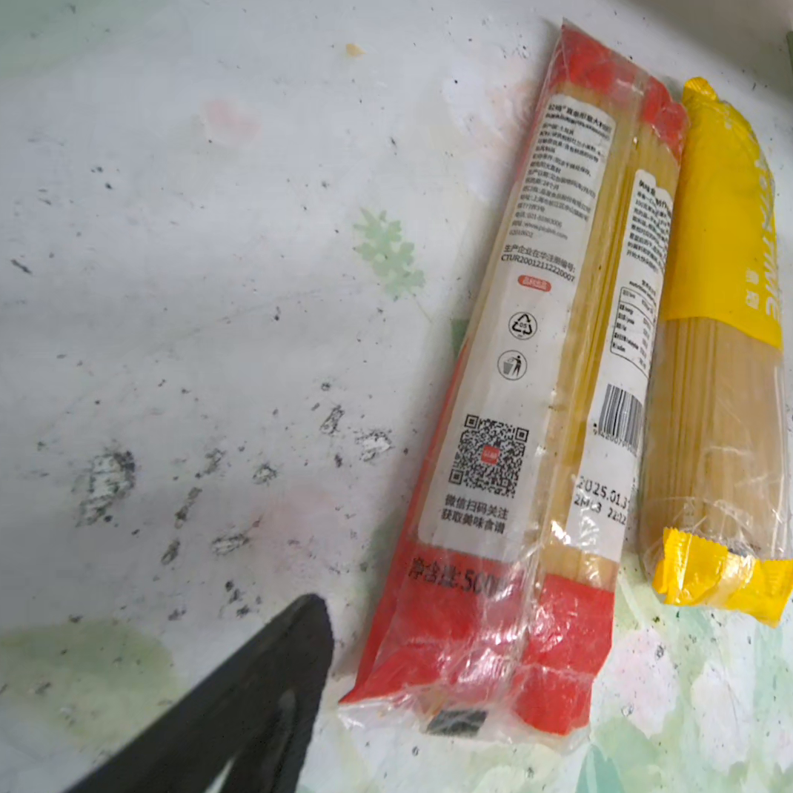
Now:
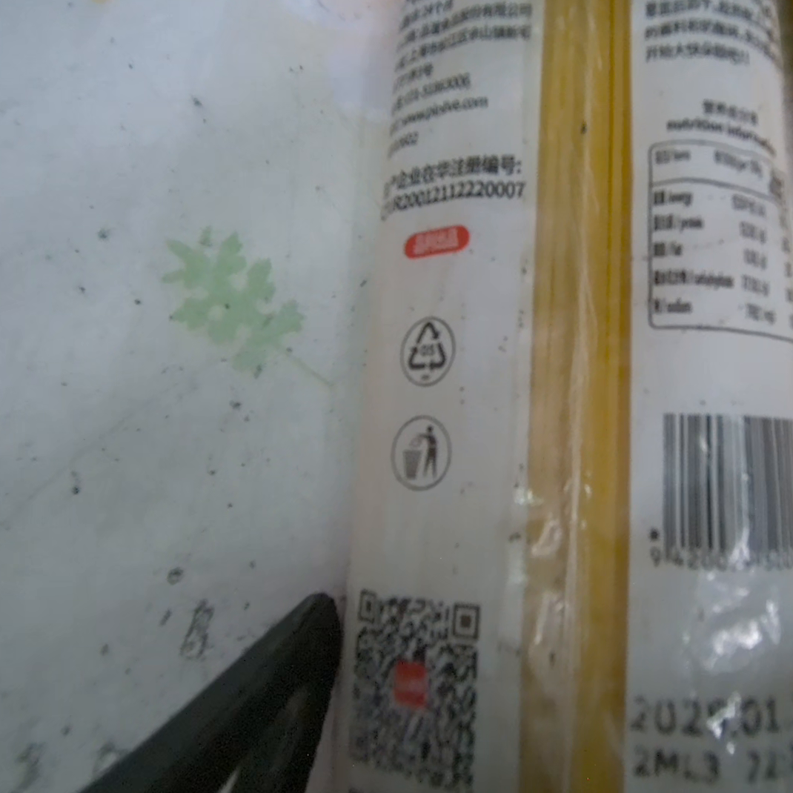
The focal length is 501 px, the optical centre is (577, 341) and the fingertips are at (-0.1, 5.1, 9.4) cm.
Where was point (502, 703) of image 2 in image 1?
[532, 467]
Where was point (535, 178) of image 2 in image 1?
[578, 277]
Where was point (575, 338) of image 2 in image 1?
[582, 344]
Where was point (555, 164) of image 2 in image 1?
[586, 275]
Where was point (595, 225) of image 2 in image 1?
[596, 306]
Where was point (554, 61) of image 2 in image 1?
[594, 235]
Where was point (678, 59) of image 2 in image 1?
[637, 260]
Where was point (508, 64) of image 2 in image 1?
[578, 227]
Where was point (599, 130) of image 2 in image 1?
[605, 271]
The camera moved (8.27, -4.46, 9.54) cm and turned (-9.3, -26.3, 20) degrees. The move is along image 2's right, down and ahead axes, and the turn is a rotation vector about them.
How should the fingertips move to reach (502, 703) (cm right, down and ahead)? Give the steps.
In image 1: (532, 467)
Lens distortion: small
Without the rotation = (532, 467) rotated by (9.3, 26.3, -20) degrees = (800, 356)
Parallax in y = 356 − 703 = -347 px
Pixels from centre = 356 − 341 = 15 px
Depth = (focal length × move down − pixels from centre × move ahead) ÷ parallax = (501 × (-4.46) − 15 × 9.54) ÷ (-347) = (-2234.46 − 143.1) ÷ (-347) = -2377.56 ÷ (-347) = 6.9 cm
Right of the camera ≈ -1.0 cm
Down from the camera ≈ 4.6 cm
Offset = (right, down, depth) − fingertips = (-1.0, 4.6, 6.9) − (-0.1, 5.1, 9.4) = (-0.9, -0.5, -2.5) cm
Between the fingers? maybe
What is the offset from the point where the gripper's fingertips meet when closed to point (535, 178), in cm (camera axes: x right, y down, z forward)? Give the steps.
In image 1: (578, 277)
Lens distortion: small
Without the rotation = (578, 277) rotated by (9.3, 26.3, -20) degrees = (783, 141)
Parallax in x = 783 − 535 = 248 px
Pixels from centre = 783 − 577 = 206 px
Depth = (focal length × move right − pixels from centre × move ahead) ÷ parallax = (501 × 8.27 − 206 × 9.54) ÷ 248 = (4143.27 − 1965.24) ÷ 248 = 2178.03 ÷ 248 = 8.8 cm
Right of the camera ≈ -0.7 cm
Down from the camera ≈ -2.7 cm
Offset = (right, down, depth) − fingertips = (-0.7, -2.7, 8.8) − (-0.1, 5.1, 9.4) = (-0.6, -7.8, -0.6) cm
Between the fingers? no
